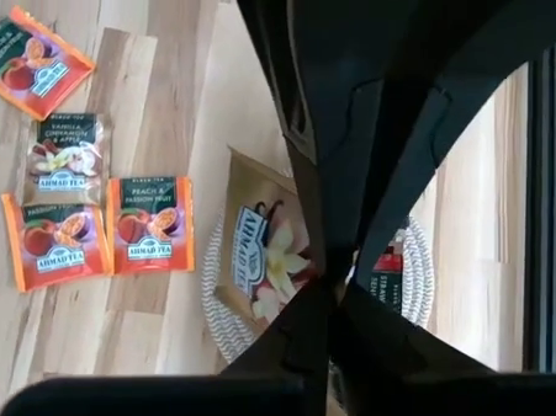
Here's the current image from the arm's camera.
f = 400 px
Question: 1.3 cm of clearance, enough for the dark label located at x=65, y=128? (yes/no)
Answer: No.

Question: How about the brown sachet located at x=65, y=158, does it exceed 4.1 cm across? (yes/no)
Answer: Yes.

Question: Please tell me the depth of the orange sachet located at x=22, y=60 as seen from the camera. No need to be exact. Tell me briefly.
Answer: I'd estimate 31 cm.

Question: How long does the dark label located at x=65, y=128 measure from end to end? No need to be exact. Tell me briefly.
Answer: 4 cm, roughly.

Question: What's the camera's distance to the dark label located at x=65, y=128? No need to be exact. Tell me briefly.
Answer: Its depth is about 31 cm.

